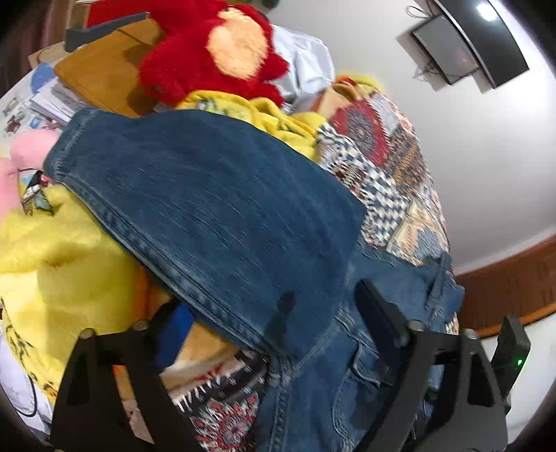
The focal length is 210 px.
the spot at pixel (263, 170) depth: 150 millimeters.
range to the spot at pixel (447, 310): 337 millimeters.
which nearer the spot at pixel (429, 234) or the red plush toy near (209, 52): The red plush toy near (209, 52).
sensor-to-spot at pixel (185, 58) distance: 181 millimeters.
estimated 3D distance, the spot at pixel (185, 58) to the red plush toy near (209, 52): 36 millimeters.
the spot at pixel (405, 155) compared to the spot at pixel (366, 248), nearer: The spot at pixel (366, 248).
